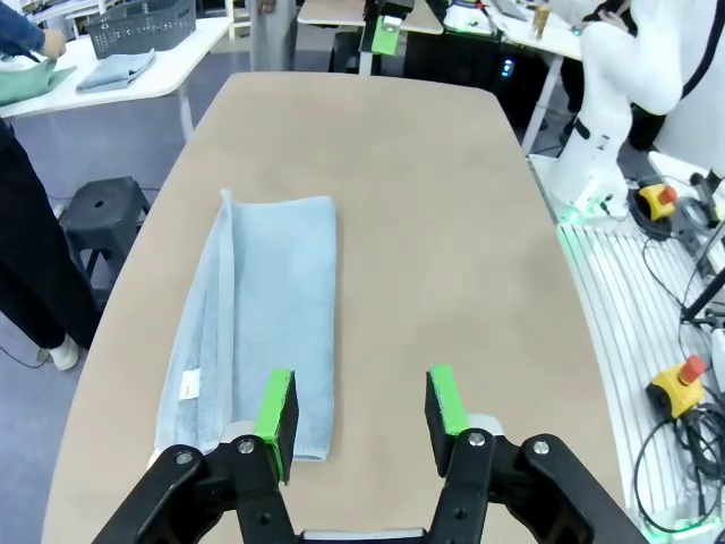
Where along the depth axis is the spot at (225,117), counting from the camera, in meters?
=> I'd say 0.701 meters.
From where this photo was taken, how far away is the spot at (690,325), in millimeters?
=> Its depth is about 661 millimeters.
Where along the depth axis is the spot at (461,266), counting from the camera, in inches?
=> About 20.2 inches.
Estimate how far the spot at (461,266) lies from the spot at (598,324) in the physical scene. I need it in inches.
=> 13.3 inches or so.
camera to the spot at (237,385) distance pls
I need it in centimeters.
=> Approximately 39.0 centimeters.
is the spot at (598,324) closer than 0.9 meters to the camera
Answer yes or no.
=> yes
